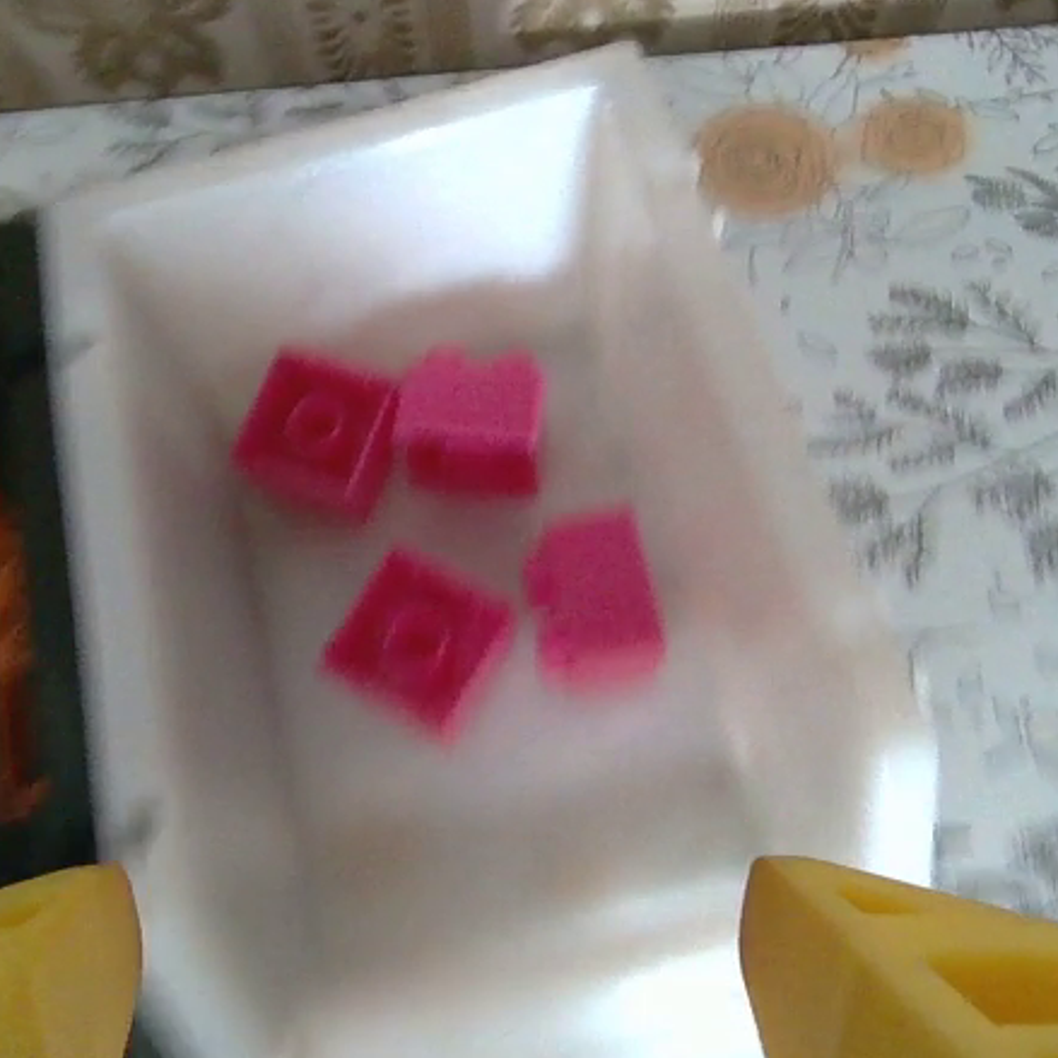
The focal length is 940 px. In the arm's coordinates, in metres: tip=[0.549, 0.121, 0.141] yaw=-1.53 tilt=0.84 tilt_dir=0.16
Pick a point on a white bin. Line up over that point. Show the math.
White bin: at (712, 456)
Going straight down, the gripper lands at: (509, 924)
Offset right in the picture: about 0.044 m
Offset up in the picture: about 0.077 m
Picture right, in the arm's axes = (cos(yaw), sin(yaw)) = (cos(-1.53), sin(-1.53)) = (0.041, -0.999)
Picture up, in the arm's axes = (-sin(yaw), cos(yaw)) = (0.999, 0.041)
Move = offset right * picture right + offset up * picture up = 0.044 * (0.041, -0.999) + 0.077 * (0.999, 0.041) = (0.079, -0.041) m
New position = tip + move = (0.549, 0.121) + (0.079, -0.041) = (0.628, 0.080) m
Distance to move = sqrt(0.079^2 + (-0.041)^2) = 0.089 m
Lined up already (within 0.02 m)? 0.089 >= 0.02, so no
